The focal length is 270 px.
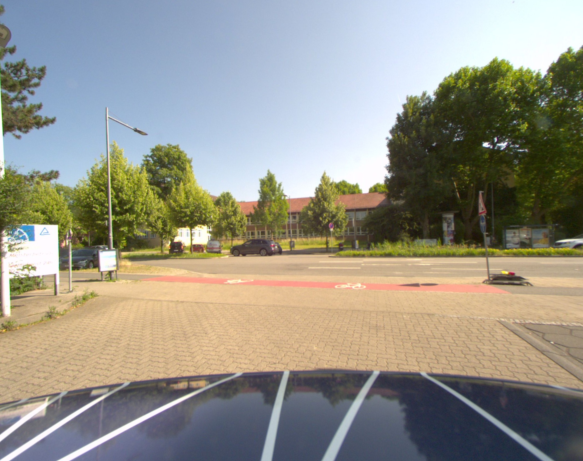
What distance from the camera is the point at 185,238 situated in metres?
61.0

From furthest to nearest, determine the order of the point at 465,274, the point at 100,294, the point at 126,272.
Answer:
1. the point at 126,272
2. the point at 465,274
3. the point at 100,294

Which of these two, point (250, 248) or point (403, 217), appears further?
point (403, 217)

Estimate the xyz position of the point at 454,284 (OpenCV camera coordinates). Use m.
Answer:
(5.66, 1.89, 9.35)

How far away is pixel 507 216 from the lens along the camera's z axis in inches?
1256

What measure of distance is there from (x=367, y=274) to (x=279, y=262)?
8413 mm

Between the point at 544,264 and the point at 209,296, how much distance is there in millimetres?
17346

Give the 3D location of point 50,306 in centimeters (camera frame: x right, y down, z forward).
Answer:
(-591, 188, 637)

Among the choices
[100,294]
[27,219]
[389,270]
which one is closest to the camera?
[27,219]

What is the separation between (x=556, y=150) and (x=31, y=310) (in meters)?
38.6

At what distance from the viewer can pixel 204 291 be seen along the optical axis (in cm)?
911

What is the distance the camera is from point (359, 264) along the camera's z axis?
16.7m

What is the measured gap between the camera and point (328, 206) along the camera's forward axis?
91.9ft

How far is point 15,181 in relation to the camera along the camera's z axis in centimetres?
474

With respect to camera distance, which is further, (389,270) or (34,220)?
(389,270)

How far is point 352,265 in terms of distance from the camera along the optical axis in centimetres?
1643

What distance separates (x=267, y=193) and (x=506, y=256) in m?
37.7

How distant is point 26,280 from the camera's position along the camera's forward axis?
6297 millimetres

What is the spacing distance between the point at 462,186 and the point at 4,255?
46332 mm

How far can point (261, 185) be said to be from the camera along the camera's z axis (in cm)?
5041

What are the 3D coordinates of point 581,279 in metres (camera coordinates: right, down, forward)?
(11.02, 1.89, 10.26)

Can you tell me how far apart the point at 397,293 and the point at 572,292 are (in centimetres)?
466
